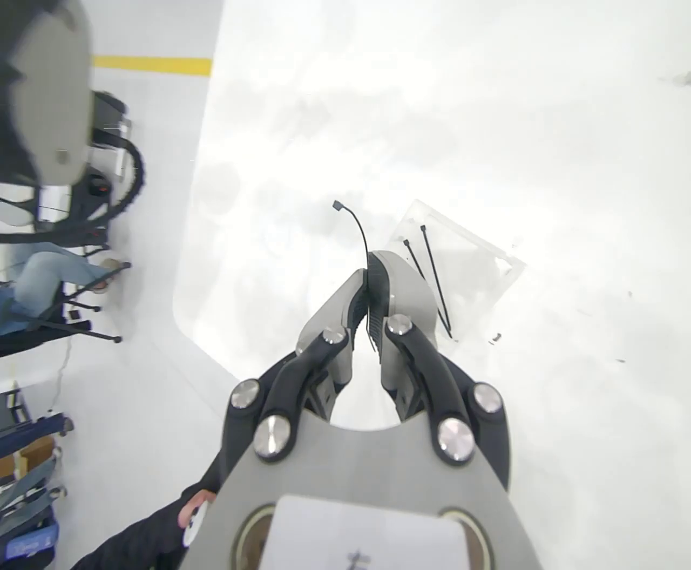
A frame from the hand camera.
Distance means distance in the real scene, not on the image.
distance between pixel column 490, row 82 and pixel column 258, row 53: 315 mm
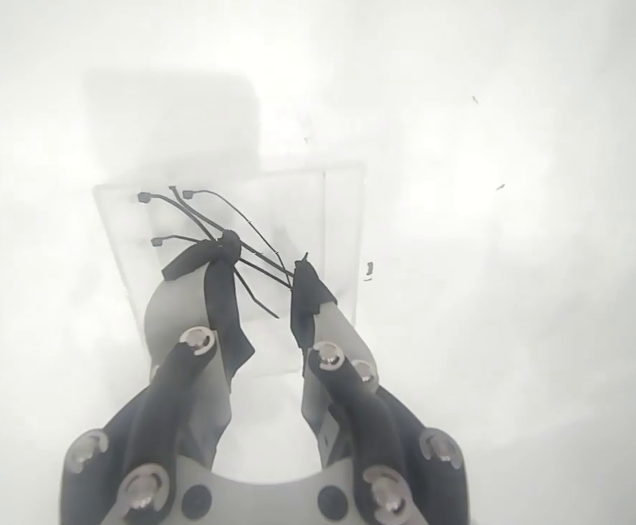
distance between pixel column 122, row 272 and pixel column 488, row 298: 212 mm
